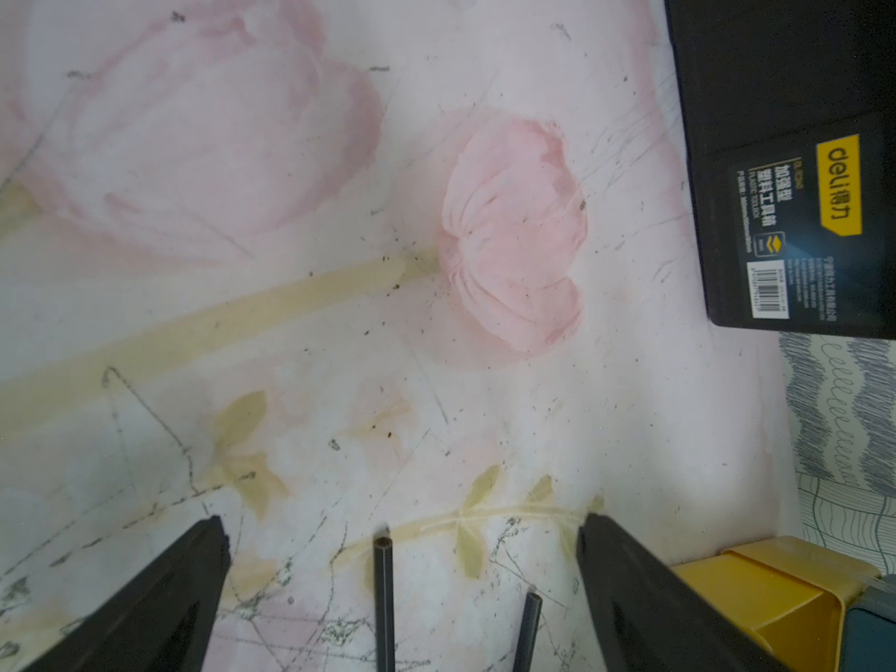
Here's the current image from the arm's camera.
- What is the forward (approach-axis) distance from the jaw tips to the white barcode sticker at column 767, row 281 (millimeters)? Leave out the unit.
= 188
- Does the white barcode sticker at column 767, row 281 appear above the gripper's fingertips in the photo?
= yes
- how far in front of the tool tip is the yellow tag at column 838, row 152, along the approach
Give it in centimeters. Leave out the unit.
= 17.1
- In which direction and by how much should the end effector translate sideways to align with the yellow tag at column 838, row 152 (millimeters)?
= 248 right
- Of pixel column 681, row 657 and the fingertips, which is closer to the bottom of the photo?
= pixel column 681, row 657
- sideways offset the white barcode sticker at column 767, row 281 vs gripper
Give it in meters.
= 0.257 right
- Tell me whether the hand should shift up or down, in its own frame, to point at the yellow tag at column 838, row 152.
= up
